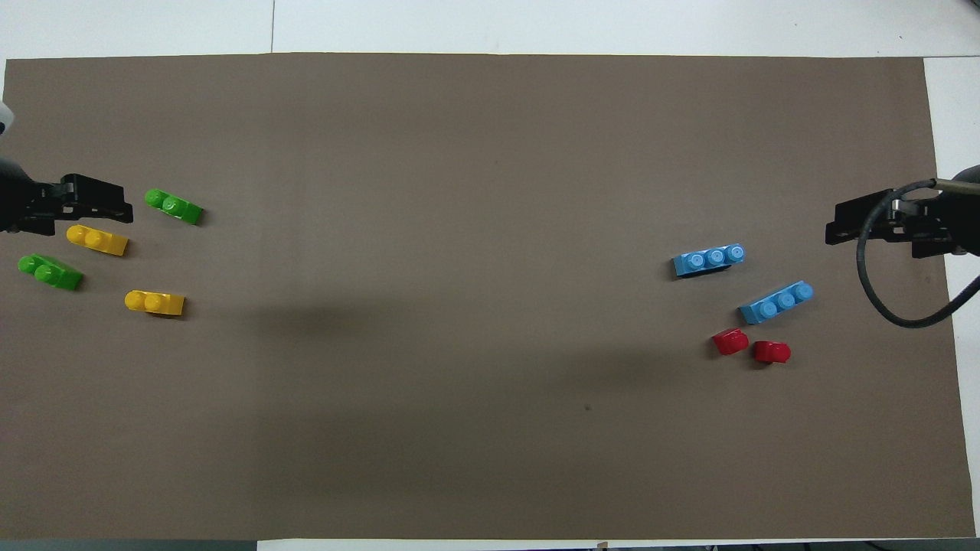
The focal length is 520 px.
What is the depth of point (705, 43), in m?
0.902
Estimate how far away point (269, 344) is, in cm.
84.1
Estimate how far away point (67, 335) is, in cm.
84.8
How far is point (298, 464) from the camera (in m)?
0.820
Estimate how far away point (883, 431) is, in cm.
83.0
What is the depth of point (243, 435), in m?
0.817
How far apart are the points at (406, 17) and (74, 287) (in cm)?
70.8
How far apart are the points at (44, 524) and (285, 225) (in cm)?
58.8
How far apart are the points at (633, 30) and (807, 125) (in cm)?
33.5
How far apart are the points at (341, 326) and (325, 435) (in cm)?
17.3
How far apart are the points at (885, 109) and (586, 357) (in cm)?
66.1
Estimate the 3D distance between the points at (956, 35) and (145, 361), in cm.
146.5
